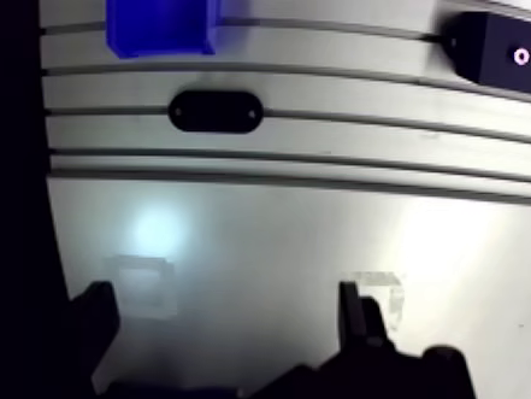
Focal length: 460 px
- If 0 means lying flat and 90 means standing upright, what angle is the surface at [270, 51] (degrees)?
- 0°
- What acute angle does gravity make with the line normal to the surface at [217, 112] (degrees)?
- 20°
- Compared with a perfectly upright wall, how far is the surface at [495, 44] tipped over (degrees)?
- 88°
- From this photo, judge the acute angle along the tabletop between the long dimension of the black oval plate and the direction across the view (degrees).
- 1°
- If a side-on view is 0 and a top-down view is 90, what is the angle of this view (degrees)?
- 69°
